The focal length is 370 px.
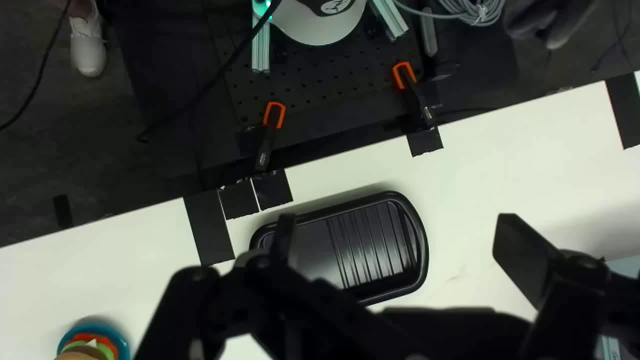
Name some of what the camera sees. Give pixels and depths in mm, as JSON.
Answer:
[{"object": "black ridged tray", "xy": [370, 245], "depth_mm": 549}]

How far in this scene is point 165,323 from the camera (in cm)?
9.0

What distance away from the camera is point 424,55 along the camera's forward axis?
2.045ft

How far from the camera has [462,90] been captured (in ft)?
2.109

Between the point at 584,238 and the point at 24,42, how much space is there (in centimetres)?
169.5

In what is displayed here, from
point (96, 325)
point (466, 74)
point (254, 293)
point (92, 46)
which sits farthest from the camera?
point (92, 46)

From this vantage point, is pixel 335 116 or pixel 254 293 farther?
pixel 335 116

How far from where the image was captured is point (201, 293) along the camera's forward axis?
10.0cm

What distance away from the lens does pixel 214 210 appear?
54.2 centimetres

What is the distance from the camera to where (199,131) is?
1.951ft

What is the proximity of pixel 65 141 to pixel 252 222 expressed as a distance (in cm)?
111.3

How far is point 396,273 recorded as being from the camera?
1.820 feet

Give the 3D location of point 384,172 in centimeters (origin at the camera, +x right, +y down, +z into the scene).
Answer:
(9.4, -1.4, 55.6)

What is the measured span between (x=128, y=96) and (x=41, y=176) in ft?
1.350

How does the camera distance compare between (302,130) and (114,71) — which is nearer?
(302,130)

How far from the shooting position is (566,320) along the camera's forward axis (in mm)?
83

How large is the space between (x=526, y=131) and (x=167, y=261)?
0.577 m

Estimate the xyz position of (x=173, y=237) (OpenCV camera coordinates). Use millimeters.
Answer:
(-219, 82, 540)
